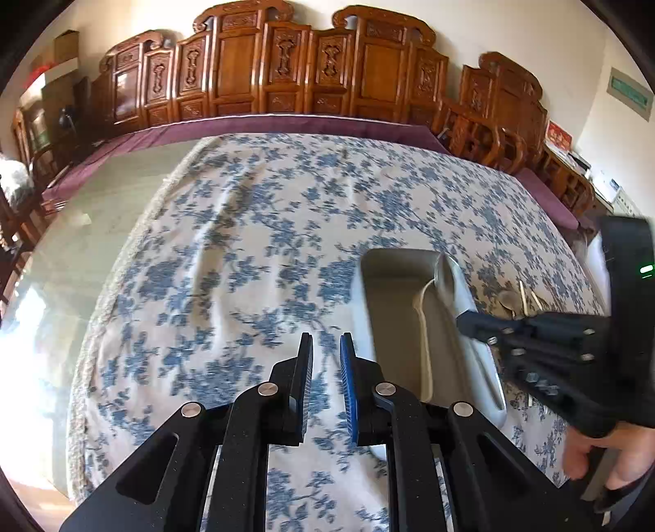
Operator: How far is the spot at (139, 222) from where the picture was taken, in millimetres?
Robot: 332
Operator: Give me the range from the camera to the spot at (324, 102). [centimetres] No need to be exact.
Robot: 101
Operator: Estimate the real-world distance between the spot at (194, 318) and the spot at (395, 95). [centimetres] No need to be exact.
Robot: 129
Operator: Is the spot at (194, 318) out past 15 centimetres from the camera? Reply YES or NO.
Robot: YES
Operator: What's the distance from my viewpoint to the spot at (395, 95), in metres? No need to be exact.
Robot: 0.98
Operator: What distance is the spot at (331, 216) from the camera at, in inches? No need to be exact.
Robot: 15
